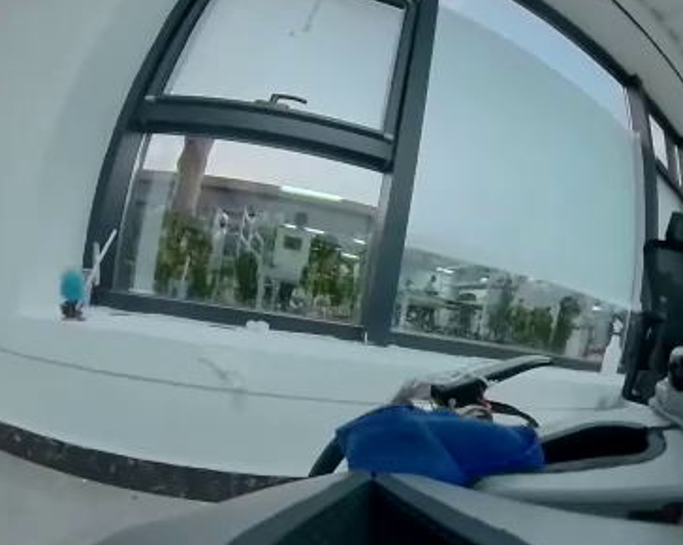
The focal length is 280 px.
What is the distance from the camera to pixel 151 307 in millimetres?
803

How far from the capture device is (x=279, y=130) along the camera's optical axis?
2.998ft

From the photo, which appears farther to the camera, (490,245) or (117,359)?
(490,245)

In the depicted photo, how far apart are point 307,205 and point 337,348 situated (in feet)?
1.671

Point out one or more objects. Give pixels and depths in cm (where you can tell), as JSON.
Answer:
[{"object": "cloth", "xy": [443, 442], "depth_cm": 9.2}, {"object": "large window", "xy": [332, 179]}]

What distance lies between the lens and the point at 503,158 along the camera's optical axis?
3.587 ft

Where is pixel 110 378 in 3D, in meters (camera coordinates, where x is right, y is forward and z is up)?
(-0.513, 0.502, -0.205)

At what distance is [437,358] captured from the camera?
82.2 cm

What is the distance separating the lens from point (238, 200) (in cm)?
94.8

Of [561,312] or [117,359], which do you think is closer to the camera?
[117,359]

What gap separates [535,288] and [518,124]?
2.460 feet

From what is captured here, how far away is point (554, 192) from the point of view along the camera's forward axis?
3.751ft

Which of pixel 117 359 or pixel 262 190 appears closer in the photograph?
pixel 117 359

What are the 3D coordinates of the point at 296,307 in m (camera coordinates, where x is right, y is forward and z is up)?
(-0.151, 0.936, -0.113)

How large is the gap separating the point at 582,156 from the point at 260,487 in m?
1.971

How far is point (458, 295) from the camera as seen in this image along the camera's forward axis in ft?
3.351

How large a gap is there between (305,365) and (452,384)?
1.452ft

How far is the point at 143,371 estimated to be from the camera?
0.518 m
